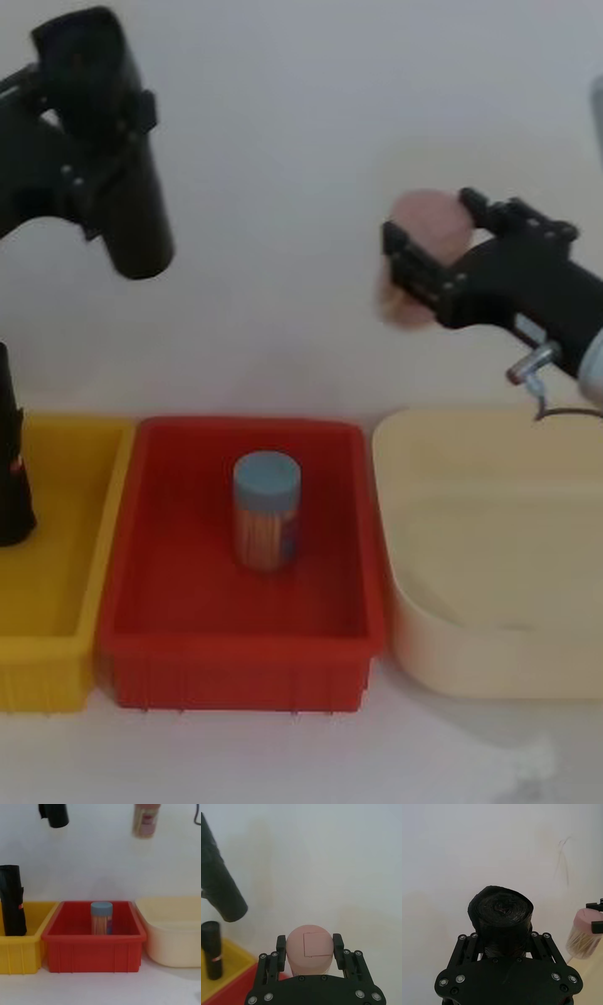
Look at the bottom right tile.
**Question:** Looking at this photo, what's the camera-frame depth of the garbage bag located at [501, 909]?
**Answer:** Approx. 5.5 inches

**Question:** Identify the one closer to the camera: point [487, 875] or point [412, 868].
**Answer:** Point [412, 868]

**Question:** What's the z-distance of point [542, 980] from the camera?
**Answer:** Approx. 4.0 inches

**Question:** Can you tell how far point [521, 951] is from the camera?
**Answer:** Approx. 5.8 inches

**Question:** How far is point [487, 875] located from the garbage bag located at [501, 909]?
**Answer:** Approx. 7.8 inches

